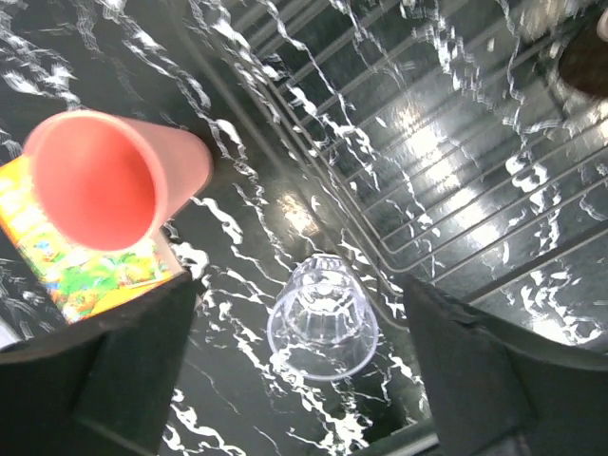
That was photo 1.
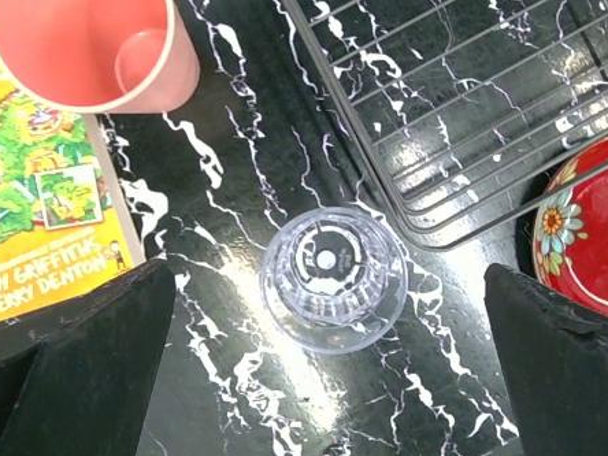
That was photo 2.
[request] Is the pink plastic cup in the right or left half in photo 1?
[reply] Left.
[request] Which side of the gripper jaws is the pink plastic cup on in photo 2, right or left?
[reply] Left.
